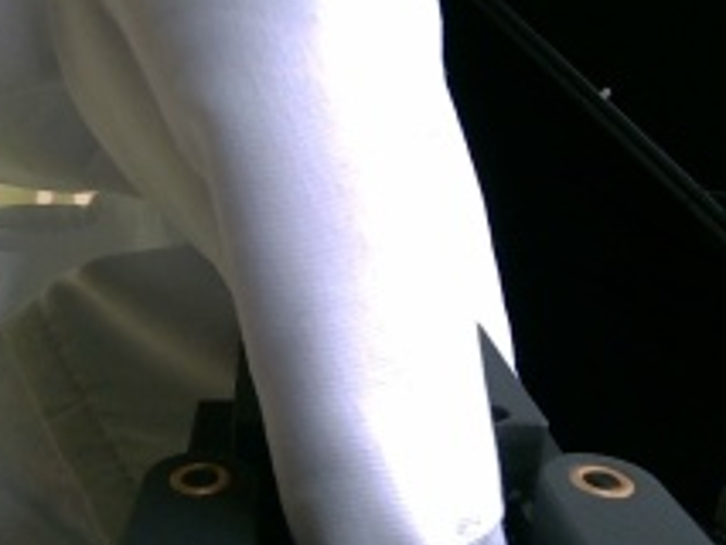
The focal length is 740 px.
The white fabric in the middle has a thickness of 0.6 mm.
- From the camera, how far is pixel <642, 161>? No need to be exact.
- approx. 54 inches
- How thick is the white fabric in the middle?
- 0.6 mm
- distance from camera to pixel <383, 505>? No need to be exact.
- approx. 3 inches
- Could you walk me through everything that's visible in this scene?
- A brightly lit piece of white fabric, shaped like a sleeve or a long fold, runs down the middle between two dark gripper jaws with copper-coloured rings. More pale fabric with a seam lies in shadow on the left. The right side is mostly black, with a thin dark bar or cable crossing the upper corner.
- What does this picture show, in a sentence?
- It shows a close-up of white fabric between the dark jaws of a gripper, against a mostly black background on the right.
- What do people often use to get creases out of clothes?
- An iron
- Give the depth of the cloth near <335, 246> relative to the camera. No need to be exact.
- approx. 3 inches
- How far is pixel <328, 59> from me, looking through this camera? No need to be exact.
- approx. 3 inches
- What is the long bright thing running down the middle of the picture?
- It is a long piece of white fabric that looks like a sleeve or a fold of cloth.
